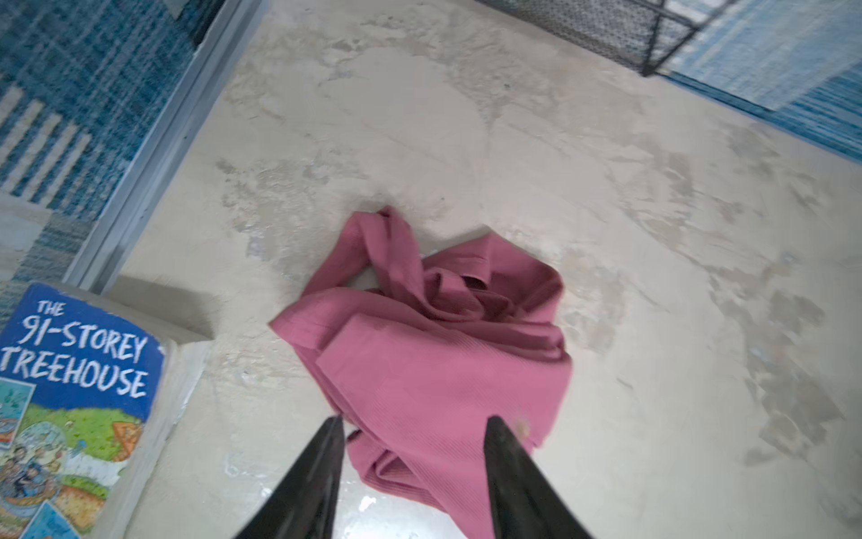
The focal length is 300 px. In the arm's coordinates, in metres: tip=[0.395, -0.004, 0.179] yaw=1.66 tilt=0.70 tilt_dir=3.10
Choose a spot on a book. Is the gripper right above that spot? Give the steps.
Book: pixel (70, 396)
Spot straight below the gripper: (394, 386)
Gap right in the picture ≈ -0.218 m
Gap up in the picture ≈ -0.008 m
Picture right, in the arm's axes = (cos(yaw), sin(yaw)) = (cos(1.66), sin(1.66)) = (-0.089, 0.996)
Picture up, in the arm's axes = (-sin(yaw), cos(yaw)) = (-0.996, -0.089)
Move = gap right × picture right + gap up × picture up = -0.218 × (-0.089, 0.996) + (-0.008) × (-0.996, -0.089) = (0.027, -0.216) m
New position = tip + move = (0.395, -0.004) + (0.027, -0.216) = (0.422, -0.220) m
Length of the move = √(0.027² + (-0.216)²) = 0.218 m
Lined up (within 0.02 m)? 0.218 ≥ 0.02, so no
